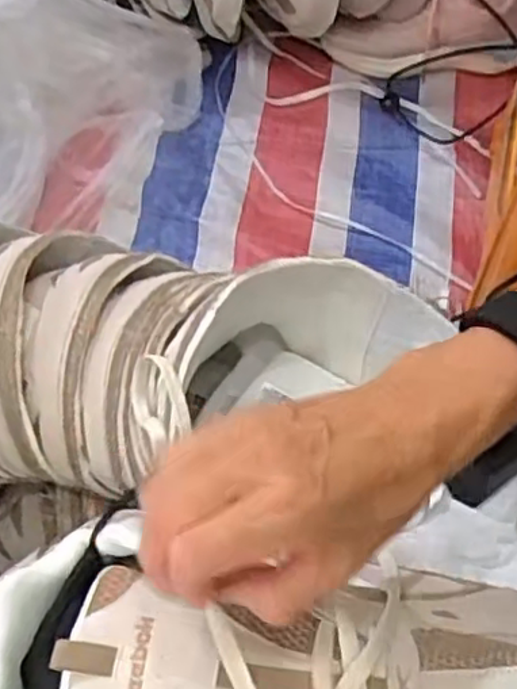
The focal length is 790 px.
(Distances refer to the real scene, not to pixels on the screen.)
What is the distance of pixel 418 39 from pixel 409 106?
76mm

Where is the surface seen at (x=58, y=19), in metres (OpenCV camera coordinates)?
(-0.216, -0.354, 0.891)

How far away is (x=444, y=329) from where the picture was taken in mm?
500

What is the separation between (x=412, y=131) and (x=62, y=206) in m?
0.399

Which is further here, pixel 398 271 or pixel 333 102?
pixel 333 102

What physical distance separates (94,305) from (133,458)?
102 mm

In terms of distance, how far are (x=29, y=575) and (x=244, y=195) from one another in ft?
2.021

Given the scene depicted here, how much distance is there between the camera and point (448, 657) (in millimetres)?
321

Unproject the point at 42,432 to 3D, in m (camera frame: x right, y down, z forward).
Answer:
(-0.131, 0.054, 0.496)

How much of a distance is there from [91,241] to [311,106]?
45.2 cm

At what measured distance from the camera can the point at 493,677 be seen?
1.010 ft

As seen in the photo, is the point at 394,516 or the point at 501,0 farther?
the point at 501,0

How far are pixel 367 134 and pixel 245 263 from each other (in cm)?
22.5

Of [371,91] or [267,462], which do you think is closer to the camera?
[267,462]

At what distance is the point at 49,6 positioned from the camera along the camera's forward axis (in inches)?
34.90

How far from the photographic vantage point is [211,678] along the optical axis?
314 mm

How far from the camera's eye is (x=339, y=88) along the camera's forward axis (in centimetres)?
95.6

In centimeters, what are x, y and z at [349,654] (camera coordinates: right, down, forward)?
(3.8, 12.7, 32.2)

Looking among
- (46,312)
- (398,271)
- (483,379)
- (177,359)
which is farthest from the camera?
(398,271)

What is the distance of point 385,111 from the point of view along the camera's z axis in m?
0.927

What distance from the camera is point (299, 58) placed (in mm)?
984

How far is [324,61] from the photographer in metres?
0.976

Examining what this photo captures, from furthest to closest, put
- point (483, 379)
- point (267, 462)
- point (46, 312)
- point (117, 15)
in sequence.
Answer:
point (117, 15) → point (46, 312) → point (483, 379) → point (267, 462)
